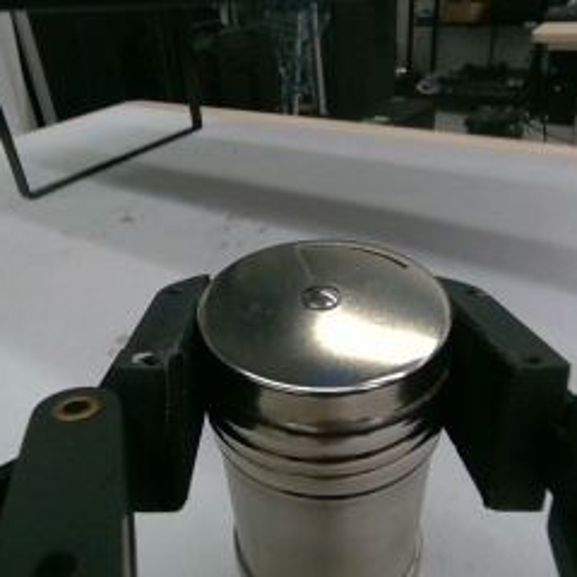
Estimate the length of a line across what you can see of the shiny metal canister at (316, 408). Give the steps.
True size ≈ 3.5 cm
Edge pixels: (207, 408), (438, 408)
Size in pixels = 438 − 207 = 231 px
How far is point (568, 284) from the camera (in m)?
0.261
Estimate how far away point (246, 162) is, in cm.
45.8
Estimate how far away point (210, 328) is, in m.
0.082
